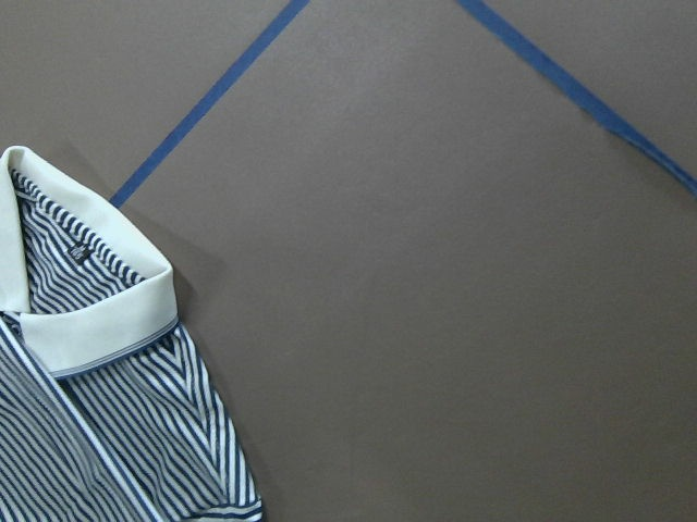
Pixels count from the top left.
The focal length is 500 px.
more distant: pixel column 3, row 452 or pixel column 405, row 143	pixel column 3, row 452
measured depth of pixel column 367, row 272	29.7 cm
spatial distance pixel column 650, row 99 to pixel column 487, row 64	8.8 cm
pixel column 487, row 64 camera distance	29.1 cm
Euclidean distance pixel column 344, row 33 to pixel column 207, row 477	28.6 cm
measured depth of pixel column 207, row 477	30.3 cm
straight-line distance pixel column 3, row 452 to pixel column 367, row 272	28.5 cm
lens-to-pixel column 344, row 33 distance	31.5 cm
